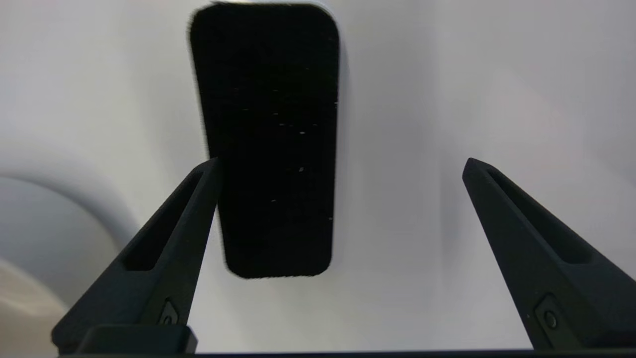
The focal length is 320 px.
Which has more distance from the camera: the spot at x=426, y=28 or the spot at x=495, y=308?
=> spot at x=495, y=308
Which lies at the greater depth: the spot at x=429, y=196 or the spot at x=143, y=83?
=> spot at x=429, y=196
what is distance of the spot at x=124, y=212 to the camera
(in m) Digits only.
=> 0.195
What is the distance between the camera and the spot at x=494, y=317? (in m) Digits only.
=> 0.269
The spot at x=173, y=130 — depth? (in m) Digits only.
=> 0.179
